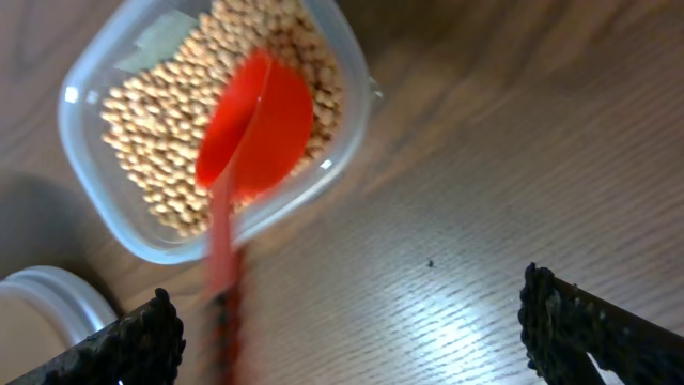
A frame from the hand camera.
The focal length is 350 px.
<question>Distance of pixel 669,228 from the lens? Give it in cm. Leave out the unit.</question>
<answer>17</answer>
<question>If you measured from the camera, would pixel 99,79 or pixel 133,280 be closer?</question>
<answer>pixel 99,79</answer>
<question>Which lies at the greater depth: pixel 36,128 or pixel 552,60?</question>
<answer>pixel 36,128</answer>
